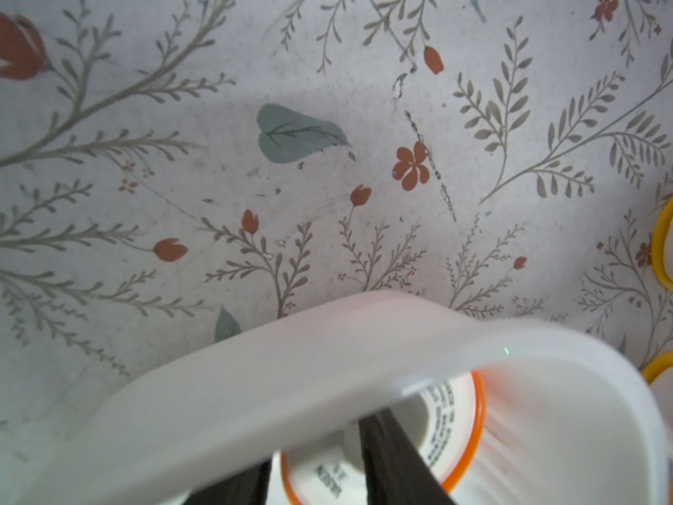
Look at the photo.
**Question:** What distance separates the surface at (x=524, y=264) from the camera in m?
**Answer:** That's 0.126 m.

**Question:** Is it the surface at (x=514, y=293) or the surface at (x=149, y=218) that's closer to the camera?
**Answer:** The surface at (x=149, y=218) sits closer.

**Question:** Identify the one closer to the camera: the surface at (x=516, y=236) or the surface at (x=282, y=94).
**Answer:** I'd say the surface at (x=282, y=94).

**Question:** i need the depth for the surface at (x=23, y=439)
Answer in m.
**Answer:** Estimated at 0.089 m.

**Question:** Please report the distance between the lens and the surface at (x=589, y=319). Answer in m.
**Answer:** Looks like 0.141 m.

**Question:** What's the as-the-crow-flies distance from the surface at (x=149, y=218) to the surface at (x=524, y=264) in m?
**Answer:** The distance is about 0.147 m.

